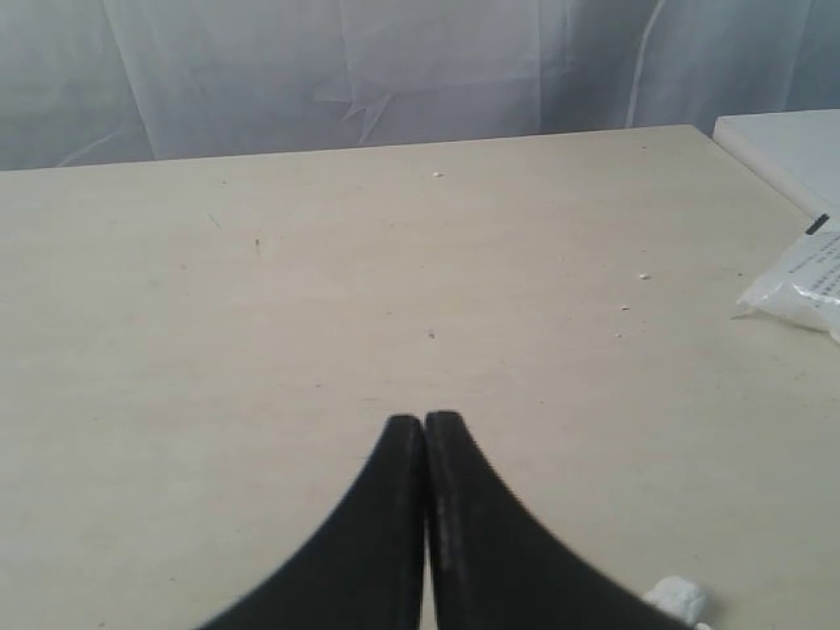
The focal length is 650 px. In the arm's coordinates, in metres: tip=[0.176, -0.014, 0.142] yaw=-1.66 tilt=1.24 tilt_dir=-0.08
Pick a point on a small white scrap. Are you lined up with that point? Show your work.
Small white scrap: at (676, 600)
Going straight down, the gripper lands: below the picture
Gap right in the picture ≈ 0.102 m
Gap up in the picture ≈ 0.049 m
Picture right, in the arm's axes = (cos(yaw), sin(yaw)) = (cos(-1.66), sin(-1.66)) = (-0.089, -0.996)
Picture up, in the arm's axes = (-sin(yaw), cos(yaw)) = (0.996, -0.089)
Move = gap right × picture right + gap up × picture up = 0.102 × (-0.089, -0.996) + 0.049 × (0.996, -0.089) = (0.040, -0.106) m
Target = tip + move = (0.176, -0.014) + (0.040, -0.106) = (0.216, -0.120) m
Length of the move = √(0.040² + (-0.106)²) = 0.113 m
Lined up (within 0.02 m)? 0.113 ≥ 0.02, so no
